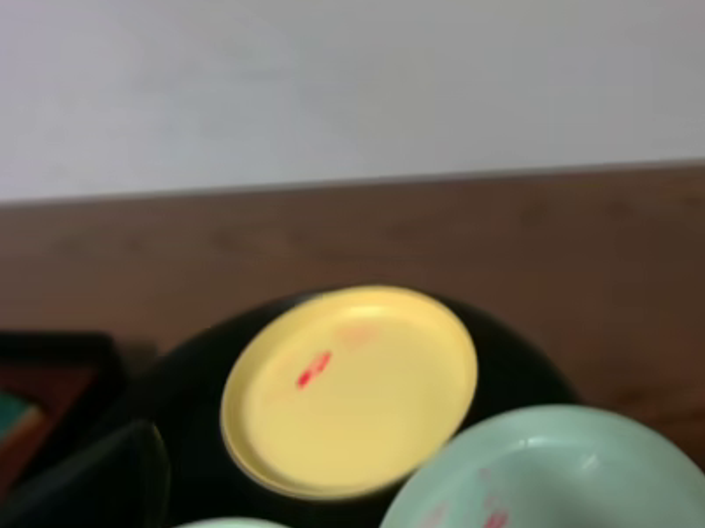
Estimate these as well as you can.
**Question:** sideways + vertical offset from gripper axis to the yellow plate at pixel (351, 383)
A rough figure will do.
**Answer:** left by 0.06 meters, then down by 0.20 meters

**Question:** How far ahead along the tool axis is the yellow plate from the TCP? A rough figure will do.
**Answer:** 0.27 meters

